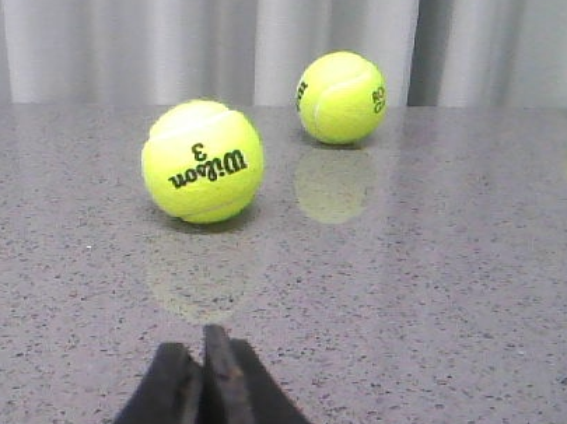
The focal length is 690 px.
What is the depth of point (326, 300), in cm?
30.6
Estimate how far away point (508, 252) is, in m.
0.35
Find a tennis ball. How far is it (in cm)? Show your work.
Pixel: (203, 153)
Edges: (203, 101), (203, 223)
Apparent span = 223 - 101 = 122 px
Actual span ≈ 6.4 cm
Distance from the camera = focal length * actual span / apparent span = 690 * 6.4 / 122 = 36.2 cm
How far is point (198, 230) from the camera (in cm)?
37.3
